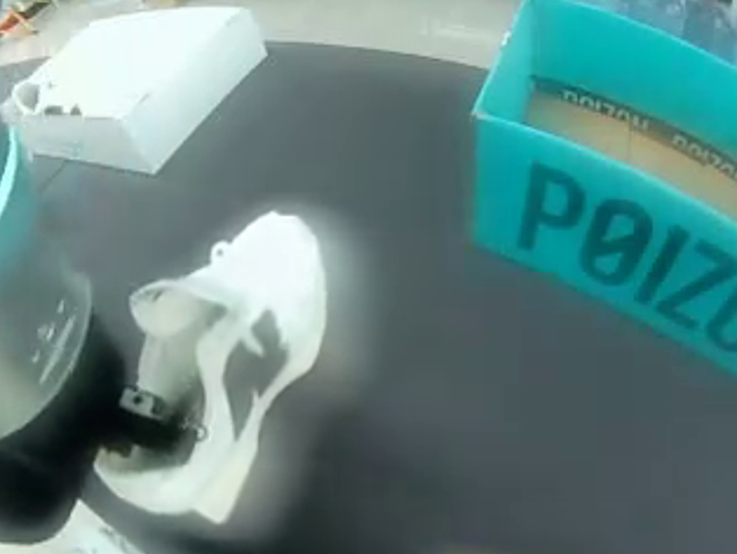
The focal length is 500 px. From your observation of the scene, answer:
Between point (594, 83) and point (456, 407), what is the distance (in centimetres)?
44.3

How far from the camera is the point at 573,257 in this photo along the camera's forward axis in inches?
16.49

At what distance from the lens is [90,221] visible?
1.902 feet

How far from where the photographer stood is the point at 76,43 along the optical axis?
738mm

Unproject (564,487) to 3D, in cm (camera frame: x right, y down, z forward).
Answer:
(16.6, 15.4, 35.3)

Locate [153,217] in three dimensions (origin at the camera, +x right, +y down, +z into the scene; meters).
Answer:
(-0.254, -0.080, 0.561)

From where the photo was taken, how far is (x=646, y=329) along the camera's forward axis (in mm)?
421

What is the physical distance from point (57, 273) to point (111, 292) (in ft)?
1.406

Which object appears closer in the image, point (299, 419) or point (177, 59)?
point (299, 419)

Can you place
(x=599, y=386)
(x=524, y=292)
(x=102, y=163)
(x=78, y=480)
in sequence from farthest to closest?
(x=102, y=163) > (x=524, y=292) > (x=599, y=386) > (x=78, y=480)

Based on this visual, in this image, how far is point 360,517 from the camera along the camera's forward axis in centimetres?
35.3

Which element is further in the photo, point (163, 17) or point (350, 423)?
point (163, 17)

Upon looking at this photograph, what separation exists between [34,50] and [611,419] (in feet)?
14.310

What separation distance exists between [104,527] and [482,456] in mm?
1113

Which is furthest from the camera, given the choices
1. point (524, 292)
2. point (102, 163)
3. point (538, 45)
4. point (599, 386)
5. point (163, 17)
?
point (163, 17)

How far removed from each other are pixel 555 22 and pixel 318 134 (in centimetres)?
33.3

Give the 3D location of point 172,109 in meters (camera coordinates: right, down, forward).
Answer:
(-0.240, -0.232, 0.594)

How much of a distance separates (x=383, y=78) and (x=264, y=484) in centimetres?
54.3

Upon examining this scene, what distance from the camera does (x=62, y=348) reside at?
0.130m

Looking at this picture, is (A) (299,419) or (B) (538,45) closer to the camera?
(A) (299,419)

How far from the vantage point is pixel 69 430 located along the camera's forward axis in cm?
17.4

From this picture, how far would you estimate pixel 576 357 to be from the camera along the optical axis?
0.413 m

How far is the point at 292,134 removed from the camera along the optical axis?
23.99 inches
